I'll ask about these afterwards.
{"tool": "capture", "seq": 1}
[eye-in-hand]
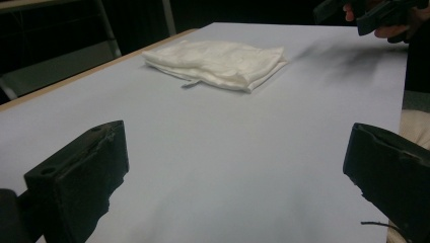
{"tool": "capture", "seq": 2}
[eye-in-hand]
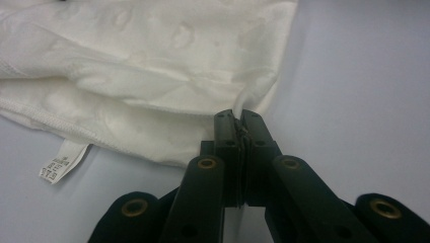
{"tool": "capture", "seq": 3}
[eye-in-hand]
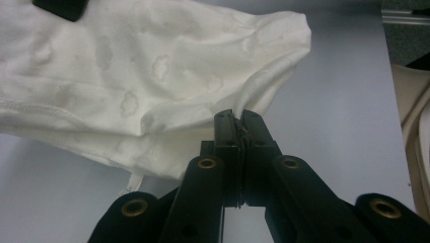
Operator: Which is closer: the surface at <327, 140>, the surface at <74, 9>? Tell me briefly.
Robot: I'd say the surface at <74, 9>.
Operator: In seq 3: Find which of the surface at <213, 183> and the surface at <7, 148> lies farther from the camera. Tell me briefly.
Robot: I think the surface at <7, 148>.
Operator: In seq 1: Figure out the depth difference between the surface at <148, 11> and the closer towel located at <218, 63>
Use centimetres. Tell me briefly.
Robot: About 190.2 centimetres further away.
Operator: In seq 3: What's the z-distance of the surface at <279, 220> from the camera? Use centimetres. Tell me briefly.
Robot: Its depth is about 6.6 centimetres.
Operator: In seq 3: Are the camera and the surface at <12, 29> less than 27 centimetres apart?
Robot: Yes.
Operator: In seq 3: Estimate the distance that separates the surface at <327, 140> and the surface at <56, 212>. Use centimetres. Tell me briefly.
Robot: That's roughly 28.3 centimetres.
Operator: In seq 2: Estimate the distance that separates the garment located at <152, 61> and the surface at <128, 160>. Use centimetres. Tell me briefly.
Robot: Somewhere around 5.3 centimetres.
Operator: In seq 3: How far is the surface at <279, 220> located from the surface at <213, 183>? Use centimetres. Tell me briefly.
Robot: Roughly 2.3 centimetres.
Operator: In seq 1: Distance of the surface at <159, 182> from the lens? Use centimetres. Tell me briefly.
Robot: That's 19.7 centimetres.
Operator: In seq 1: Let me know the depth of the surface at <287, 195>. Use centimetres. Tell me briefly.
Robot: The surface at <287, 195> sits about 17.3 centimetres away.
